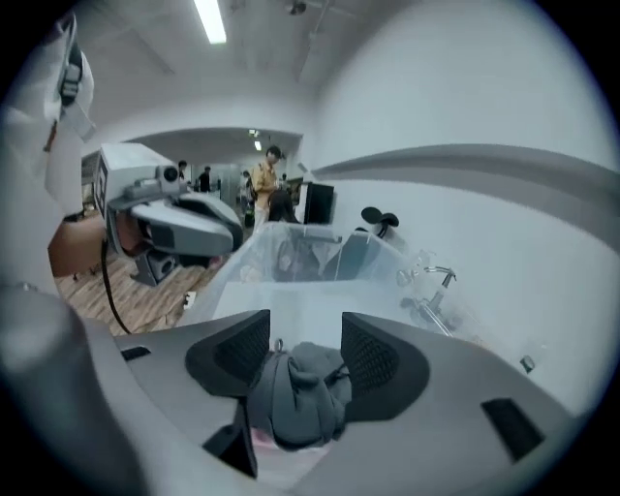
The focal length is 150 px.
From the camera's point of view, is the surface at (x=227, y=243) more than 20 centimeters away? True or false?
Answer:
false
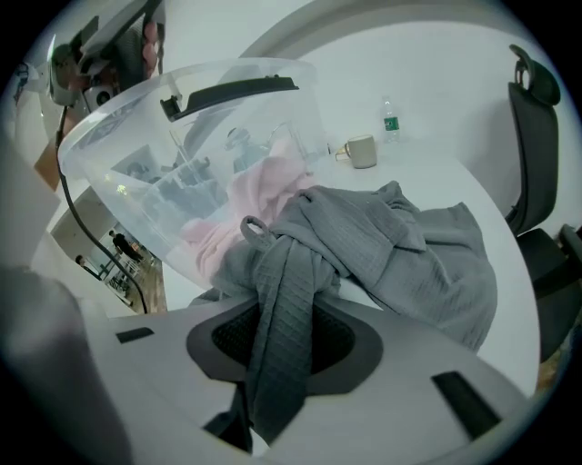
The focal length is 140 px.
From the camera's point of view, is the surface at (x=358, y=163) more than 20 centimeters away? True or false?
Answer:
true
